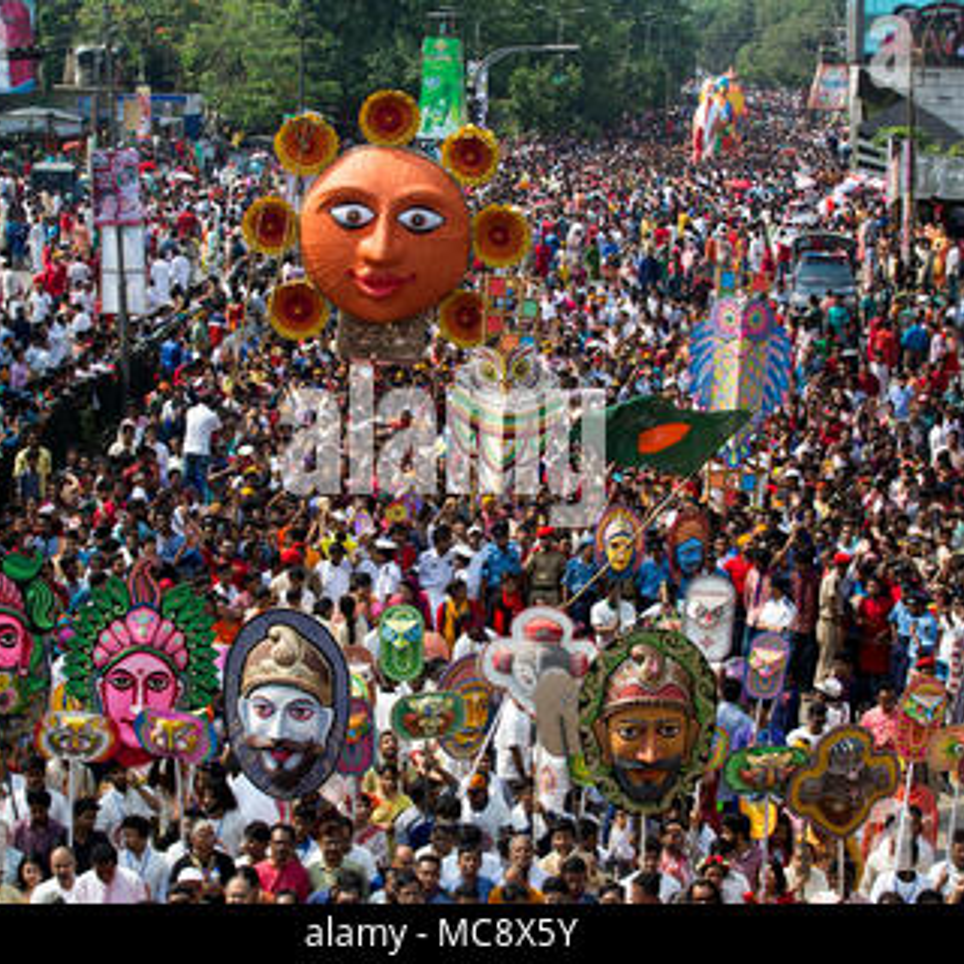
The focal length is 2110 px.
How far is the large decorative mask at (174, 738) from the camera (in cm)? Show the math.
Edge pixels: (134, 731), (215, 739)
True span: about 38.3 cm
Span in pixels = sqrt((215 - 134)^2 + (739 - 731)^2) = 81 px
Distance = focal length * true span / span in pixels = 2110 * 38.3 / 81 = 997.7 cm
